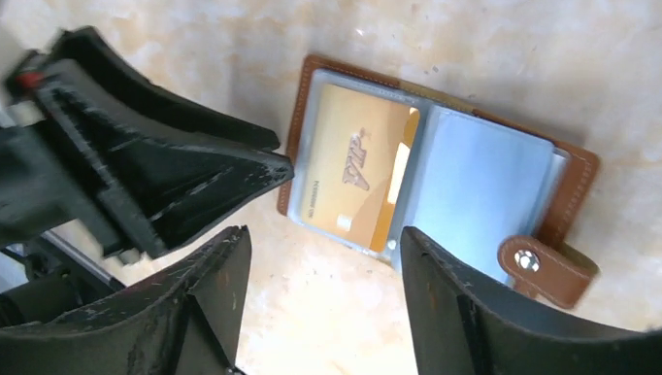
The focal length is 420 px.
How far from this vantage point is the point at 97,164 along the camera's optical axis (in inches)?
7.17

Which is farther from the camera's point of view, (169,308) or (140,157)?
(140,157)

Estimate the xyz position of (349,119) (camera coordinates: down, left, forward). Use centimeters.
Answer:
(-3.7, -1.0, 22.3)

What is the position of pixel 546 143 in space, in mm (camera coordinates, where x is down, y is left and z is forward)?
(-18, -87, 168)

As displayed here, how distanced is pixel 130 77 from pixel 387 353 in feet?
0.734

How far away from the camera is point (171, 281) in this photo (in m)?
0.093

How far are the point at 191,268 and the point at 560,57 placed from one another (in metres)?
0.171

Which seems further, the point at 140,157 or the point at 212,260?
the point at 140,157

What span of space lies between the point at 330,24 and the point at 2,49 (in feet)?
0.492

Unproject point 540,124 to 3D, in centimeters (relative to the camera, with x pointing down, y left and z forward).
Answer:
(-2.9, -9.6, 19.0)

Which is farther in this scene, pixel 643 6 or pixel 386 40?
pixel 386 40

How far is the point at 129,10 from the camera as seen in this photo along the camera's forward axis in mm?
308

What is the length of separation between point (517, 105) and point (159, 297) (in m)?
0.173

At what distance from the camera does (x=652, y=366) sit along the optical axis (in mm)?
37

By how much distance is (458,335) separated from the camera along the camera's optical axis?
0.082 meters

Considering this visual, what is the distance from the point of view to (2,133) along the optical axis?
0.171 metres

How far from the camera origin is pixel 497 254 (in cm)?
18.8

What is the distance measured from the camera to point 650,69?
0.164 meters

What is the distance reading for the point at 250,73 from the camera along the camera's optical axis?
0.267 meters

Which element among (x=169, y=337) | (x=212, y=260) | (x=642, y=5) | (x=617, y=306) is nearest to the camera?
(x=169, y=337)

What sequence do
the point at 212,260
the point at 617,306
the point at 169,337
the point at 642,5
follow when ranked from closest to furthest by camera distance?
the point at 169,337 < the point at 212,260 < the point at 642,5 < the point at 617,306

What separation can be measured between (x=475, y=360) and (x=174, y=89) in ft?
0.956

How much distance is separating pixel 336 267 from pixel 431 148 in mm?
111
